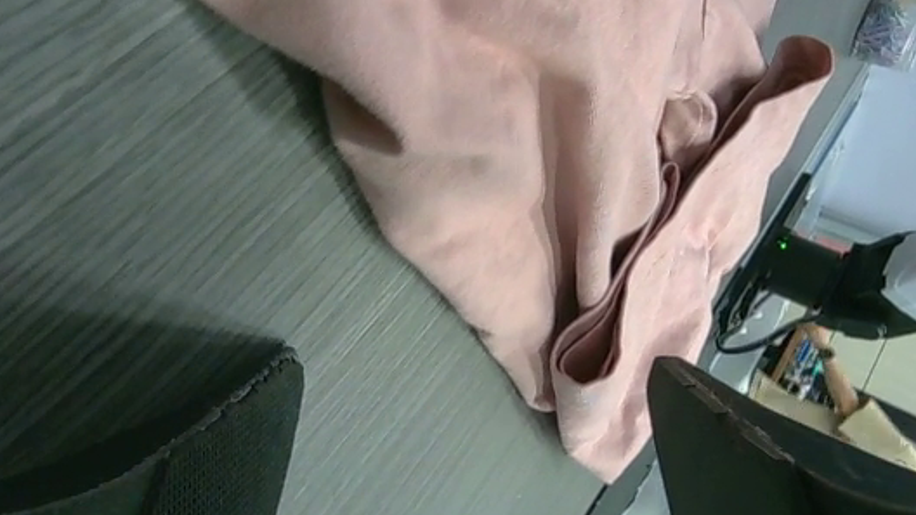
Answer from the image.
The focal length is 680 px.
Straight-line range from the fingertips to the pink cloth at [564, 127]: 2.6 in.
